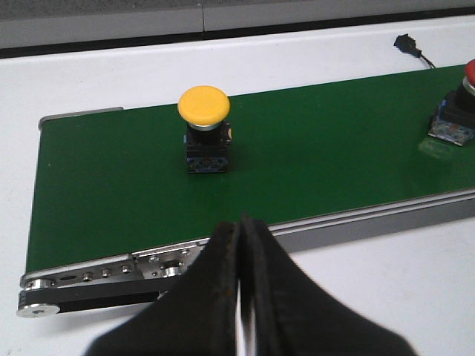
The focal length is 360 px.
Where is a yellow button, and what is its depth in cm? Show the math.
Location: (203, 105)
Edge pixels: (178, 105), (229, 105)
Span in pixels = 229 - 178 = 51 px
True span ≈ 3.6 cm
Depth = focal length * true span / span in pixels = 360 * 3.6 / 51 = 25.4 cm
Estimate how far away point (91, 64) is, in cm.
49.4
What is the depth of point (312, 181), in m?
0.32
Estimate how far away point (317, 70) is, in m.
0.50
